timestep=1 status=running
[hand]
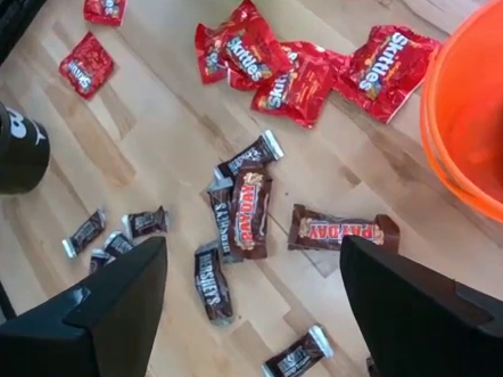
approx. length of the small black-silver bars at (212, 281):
0.081 meters
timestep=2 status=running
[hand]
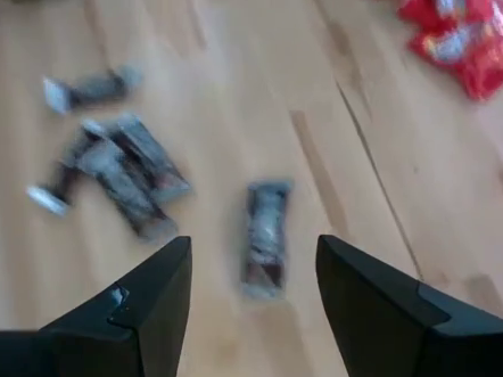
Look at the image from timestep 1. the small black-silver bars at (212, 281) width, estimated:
0.031 meters
